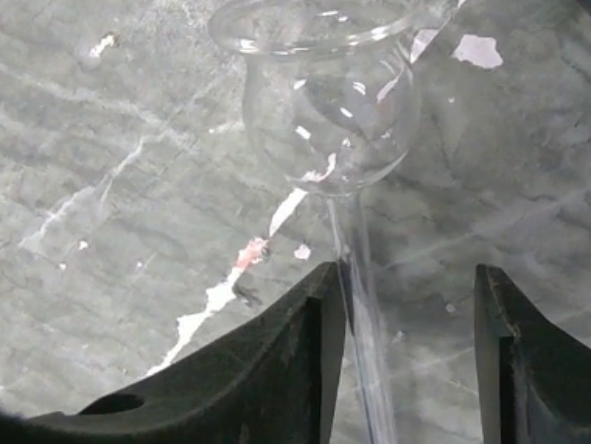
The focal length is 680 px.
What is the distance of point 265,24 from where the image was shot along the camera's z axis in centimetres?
13.0

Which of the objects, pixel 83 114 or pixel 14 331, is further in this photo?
pixel 14 331

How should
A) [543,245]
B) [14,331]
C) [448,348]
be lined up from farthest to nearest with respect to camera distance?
[14,331], [448,348], [543,245]

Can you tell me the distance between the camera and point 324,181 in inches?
5.59

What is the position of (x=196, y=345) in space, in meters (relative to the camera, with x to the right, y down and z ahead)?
(-0.023, 0.030, 0.178)

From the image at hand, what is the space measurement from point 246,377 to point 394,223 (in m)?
0.07

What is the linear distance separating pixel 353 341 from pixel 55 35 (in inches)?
3.63

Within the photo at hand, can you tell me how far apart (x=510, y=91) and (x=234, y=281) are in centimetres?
7.8

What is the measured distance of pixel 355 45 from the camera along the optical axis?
0.13 m

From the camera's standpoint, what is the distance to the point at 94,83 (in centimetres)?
14.7

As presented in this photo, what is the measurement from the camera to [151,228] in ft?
0.53

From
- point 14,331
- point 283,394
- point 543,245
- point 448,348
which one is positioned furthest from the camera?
point 14,331

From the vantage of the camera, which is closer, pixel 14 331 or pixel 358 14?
pixel 358 14

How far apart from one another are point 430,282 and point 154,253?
0.210 ft

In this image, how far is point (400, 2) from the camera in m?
0.12

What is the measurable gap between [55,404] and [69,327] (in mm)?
29

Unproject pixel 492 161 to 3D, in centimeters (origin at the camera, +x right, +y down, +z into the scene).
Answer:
(4.0, -1.2, 13.2)

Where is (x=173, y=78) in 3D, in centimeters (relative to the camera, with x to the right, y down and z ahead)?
(-2.4, -2.9, 14.2)

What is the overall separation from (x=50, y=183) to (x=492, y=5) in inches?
4.11

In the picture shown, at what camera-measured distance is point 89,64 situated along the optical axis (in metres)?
0.15

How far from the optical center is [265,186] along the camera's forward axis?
14.9 cm

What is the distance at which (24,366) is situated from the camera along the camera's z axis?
0.20m
